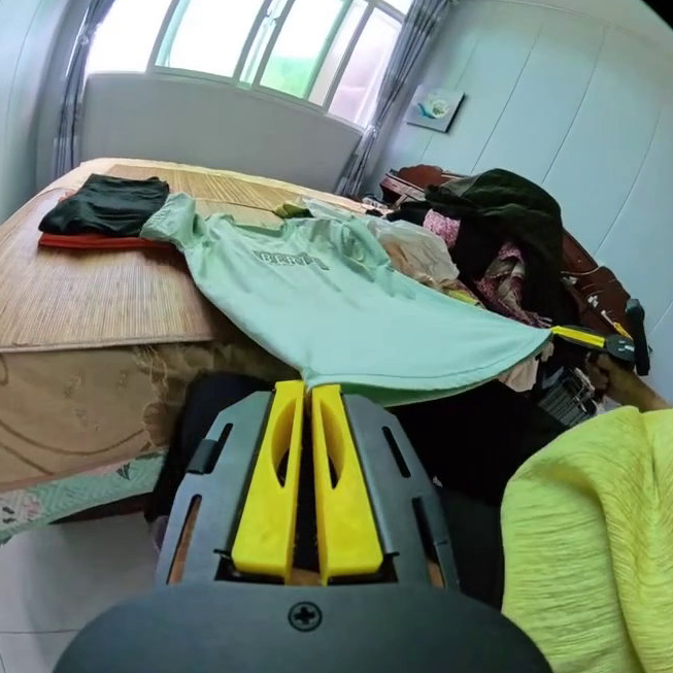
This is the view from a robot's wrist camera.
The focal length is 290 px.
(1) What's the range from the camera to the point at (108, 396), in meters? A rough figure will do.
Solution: 0.29
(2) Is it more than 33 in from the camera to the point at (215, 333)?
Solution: No.
